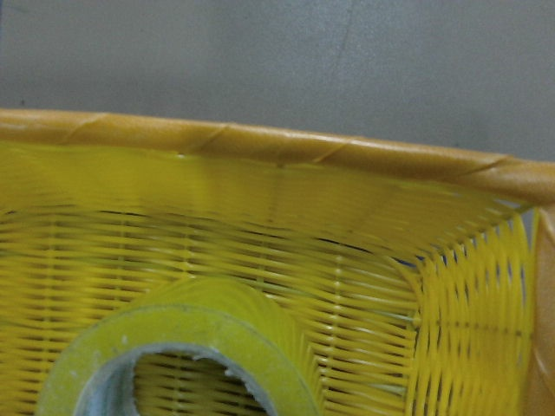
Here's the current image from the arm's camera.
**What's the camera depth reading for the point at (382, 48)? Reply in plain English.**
It's 203 mm away.

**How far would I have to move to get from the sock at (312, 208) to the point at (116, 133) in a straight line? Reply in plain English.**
I'd need a view that shows the sock, and this one doesn't.

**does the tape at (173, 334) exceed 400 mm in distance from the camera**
no

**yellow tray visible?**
yes

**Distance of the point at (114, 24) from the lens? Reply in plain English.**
I'd say 210 mm.

